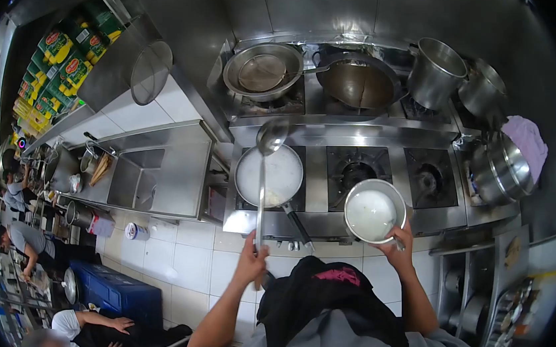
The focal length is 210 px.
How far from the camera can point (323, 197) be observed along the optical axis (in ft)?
2.727

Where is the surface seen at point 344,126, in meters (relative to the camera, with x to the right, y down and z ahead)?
(0.348, -0.242, 1.004)

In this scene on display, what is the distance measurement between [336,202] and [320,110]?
42.9cm

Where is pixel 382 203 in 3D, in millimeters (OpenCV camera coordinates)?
(304, 87, 535)

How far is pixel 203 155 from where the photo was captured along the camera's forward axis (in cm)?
92.5

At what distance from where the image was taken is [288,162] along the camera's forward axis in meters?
0.821

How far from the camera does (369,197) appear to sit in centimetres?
55.2

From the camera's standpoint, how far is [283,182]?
792 mm

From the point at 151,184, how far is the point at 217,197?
49.4 cm

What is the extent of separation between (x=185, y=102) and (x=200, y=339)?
1.047 metres

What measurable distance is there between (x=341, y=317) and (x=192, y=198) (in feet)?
2.463

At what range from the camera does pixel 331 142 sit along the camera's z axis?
3.613ft

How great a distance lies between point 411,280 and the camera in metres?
0.377

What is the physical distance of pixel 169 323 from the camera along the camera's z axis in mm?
1210

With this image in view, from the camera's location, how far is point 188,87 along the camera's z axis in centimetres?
65.1

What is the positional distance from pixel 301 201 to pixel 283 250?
1.773 feet

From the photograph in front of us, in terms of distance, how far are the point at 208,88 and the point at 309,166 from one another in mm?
540

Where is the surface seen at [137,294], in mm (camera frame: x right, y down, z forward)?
(-1064, 930, 1082)
